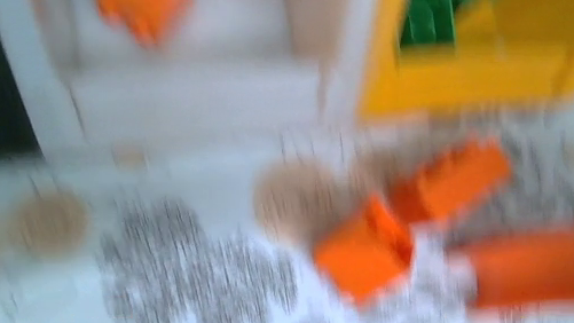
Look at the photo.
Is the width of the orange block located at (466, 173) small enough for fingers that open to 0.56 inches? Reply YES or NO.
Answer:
NO
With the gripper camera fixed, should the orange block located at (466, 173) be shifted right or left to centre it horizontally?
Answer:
left
